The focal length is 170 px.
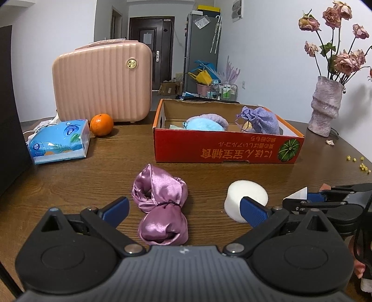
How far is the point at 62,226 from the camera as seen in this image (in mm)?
66

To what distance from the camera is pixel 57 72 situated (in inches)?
13.88

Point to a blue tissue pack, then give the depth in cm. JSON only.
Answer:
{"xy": [59, 142], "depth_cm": 28.6}

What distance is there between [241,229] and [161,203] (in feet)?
0.36

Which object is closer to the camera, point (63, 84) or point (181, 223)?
point (181, 223)

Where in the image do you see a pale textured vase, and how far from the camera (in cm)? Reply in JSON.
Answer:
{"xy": [326, 107], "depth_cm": 48.4}

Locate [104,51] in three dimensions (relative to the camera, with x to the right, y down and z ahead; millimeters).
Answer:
(-209, -269, 359)

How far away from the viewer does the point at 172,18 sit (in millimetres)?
3454

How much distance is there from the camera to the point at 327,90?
1.514 ft

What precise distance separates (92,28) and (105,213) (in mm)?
2835

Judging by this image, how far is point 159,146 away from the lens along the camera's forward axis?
31.0 cm

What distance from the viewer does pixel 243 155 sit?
333 mm

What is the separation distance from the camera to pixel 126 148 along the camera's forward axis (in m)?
0.37

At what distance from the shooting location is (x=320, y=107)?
0.51 metres

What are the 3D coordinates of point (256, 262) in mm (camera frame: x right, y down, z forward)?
(25, 38, 49)

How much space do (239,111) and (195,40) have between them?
262.9 centimetres

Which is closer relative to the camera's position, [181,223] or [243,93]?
[181,223]

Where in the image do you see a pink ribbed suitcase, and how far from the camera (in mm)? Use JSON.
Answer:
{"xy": [101, 81], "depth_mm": 399}

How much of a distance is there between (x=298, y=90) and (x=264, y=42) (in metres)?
0.68

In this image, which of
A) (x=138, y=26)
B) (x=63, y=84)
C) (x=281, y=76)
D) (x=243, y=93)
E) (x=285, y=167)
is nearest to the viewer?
(x=285, y=167)
